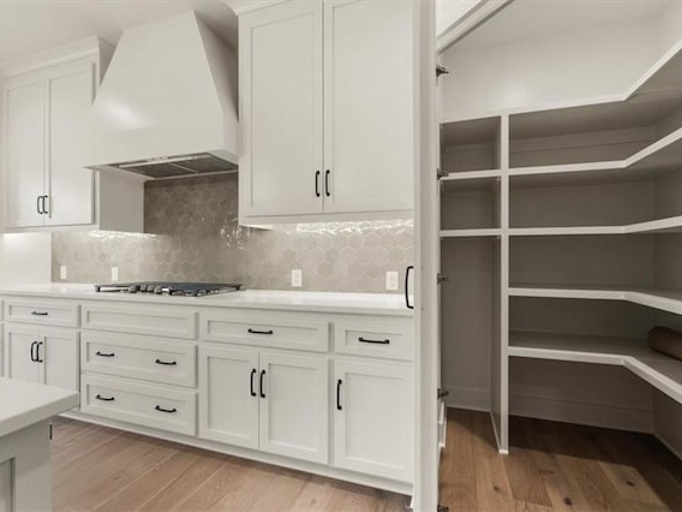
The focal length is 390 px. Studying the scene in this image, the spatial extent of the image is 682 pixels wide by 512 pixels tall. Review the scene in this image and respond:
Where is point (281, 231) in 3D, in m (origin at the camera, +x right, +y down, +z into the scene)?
(-0.41, -0.17, 2.64)

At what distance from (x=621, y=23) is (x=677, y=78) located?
0.98 metres

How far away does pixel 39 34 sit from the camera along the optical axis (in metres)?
2.53

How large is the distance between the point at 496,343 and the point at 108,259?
2968mm

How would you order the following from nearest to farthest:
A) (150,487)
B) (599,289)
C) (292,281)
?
(150,487)
(599,289)
(292,281)

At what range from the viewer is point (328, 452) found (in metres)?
1.86

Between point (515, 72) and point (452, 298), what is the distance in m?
1.59

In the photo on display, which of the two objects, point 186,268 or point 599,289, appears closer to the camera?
point 599,289

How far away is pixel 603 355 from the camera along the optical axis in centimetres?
202

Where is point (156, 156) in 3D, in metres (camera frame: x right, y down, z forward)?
(-1.12, -0.60, 2.33)

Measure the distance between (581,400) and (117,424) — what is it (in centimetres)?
294

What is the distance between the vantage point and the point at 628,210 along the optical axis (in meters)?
2.40

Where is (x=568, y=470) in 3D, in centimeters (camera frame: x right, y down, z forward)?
(115, 109, 201)

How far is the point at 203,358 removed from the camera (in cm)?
211

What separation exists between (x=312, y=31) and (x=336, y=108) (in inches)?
18.1

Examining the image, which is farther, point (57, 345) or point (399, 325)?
point (57, 345)

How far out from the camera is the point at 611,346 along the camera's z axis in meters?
2.20

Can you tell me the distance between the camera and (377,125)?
2.02 m

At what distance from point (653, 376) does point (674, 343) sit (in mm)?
273

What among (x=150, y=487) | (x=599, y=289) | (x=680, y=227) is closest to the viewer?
(x=680, y=227)

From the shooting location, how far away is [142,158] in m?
2.35

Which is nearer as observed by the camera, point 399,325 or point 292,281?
point 399,325

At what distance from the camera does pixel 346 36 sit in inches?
81.4
